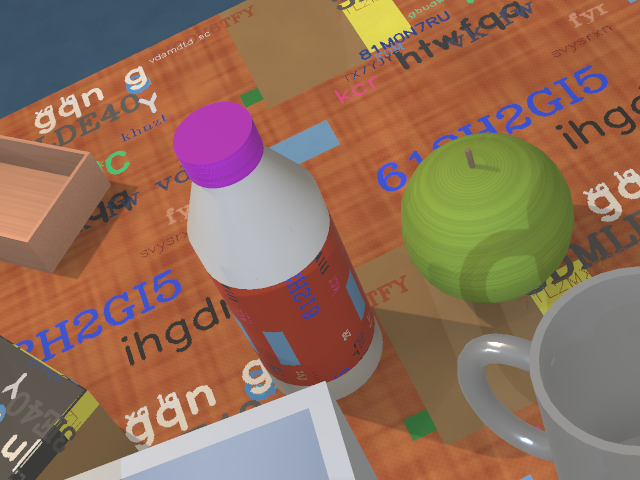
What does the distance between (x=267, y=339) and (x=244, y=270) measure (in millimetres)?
48

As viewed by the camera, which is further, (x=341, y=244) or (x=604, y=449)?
(x=341, y=244)

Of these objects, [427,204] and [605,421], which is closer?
[605,421]

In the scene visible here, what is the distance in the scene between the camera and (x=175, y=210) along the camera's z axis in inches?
23.71

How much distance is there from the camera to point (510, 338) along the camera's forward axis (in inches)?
15.12

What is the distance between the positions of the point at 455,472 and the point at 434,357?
2.21 inches

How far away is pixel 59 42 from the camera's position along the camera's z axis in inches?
80.80

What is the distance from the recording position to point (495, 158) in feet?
1.550

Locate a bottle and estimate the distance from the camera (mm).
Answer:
[275,255], 427 mm

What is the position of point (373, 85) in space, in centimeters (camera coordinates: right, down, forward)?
(2.9, -8.2, 61.8)

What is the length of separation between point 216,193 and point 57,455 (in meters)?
0.128

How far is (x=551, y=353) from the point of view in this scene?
376mm

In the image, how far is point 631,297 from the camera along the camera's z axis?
37.8 cm

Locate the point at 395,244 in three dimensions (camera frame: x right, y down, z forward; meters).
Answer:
(0.036, 0.002, 0.547)

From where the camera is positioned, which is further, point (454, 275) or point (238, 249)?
point (454, 275)

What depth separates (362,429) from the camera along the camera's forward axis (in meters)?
0.490

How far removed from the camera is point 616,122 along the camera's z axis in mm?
555

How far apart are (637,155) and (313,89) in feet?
0.594
